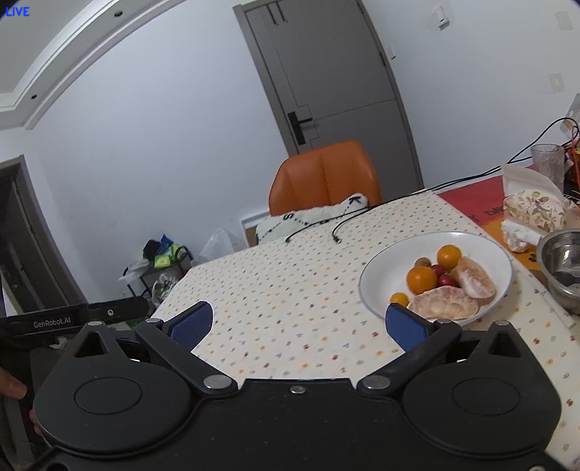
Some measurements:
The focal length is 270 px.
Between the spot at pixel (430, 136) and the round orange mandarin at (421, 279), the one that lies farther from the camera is the spot at pixel (430, 136).
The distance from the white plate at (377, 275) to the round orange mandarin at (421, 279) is 7 cm.
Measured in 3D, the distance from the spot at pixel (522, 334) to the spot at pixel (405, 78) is 170 cm.
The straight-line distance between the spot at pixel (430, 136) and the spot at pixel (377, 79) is 56 cm.
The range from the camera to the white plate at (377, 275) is 37 cm.
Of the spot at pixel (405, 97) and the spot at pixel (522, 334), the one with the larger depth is the spot at pixel (405, 97).
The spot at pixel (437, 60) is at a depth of 97 cm.
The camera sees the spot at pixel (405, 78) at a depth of 140 cm.
